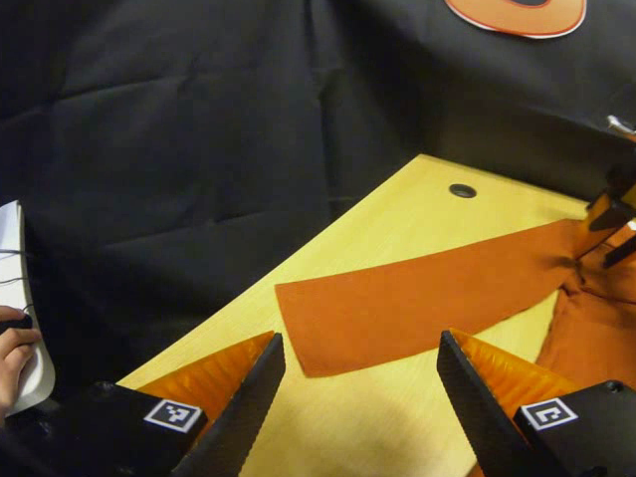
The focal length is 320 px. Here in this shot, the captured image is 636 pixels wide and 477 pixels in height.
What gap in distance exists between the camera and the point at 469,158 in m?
0.601

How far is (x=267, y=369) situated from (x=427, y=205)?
435mm

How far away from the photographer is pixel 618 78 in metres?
0.281

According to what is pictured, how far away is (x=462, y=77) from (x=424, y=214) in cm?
31.0

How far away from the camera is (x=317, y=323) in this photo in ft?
0.984

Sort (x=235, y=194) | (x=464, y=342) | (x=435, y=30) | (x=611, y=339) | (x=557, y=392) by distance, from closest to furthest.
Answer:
(x=557, y=392)
(x=464, y=342)
(x=611, y=339)
(x=435, y=30)
(x=235, y=194)

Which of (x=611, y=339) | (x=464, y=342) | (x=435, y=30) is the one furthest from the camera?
(x=435, y=30)

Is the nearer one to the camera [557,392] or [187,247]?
[557,392]

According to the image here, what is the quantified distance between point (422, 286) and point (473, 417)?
0.821 feet

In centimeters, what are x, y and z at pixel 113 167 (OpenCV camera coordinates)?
(-45.9, -16.0, 58.5)

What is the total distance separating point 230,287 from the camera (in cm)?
82.6

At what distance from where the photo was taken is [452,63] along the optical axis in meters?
0.459

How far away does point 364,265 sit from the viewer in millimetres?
370

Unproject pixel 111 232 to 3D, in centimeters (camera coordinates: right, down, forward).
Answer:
(-50.5, -0.3, 66.0)

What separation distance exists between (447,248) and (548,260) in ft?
0.472

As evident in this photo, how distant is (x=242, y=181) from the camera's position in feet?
2.241

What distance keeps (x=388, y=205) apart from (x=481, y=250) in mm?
173

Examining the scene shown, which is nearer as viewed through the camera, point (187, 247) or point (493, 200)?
point (493, 200)

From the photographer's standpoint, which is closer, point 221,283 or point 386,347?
point 386,347

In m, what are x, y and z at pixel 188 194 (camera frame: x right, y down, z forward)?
(-0.293, -0.104, 0.668)

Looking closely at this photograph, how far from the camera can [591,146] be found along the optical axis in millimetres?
394

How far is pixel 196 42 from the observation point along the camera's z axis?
1.627ft

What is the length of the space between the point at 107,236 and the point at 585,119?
1048mm
